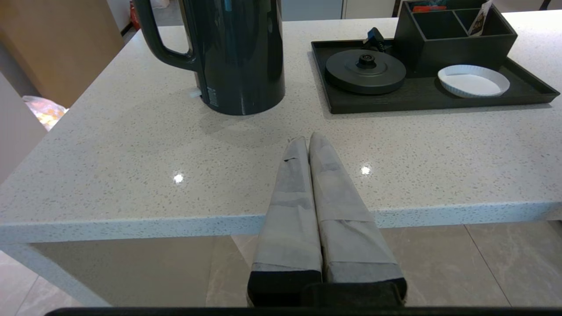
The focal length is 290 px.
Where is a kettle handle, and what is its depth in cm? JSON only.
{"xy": [182, 60], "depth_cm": 36.4}
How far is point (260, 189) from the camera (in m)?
0.337
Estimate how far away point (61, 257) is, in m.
0.380
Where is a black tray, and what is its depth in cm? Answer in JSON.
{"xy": [422, 95], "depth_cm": 46.7}
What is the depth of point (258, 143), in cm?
39.7
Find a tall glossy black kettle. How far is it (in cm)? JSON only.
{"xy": [233, 57], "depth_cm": 36.8}
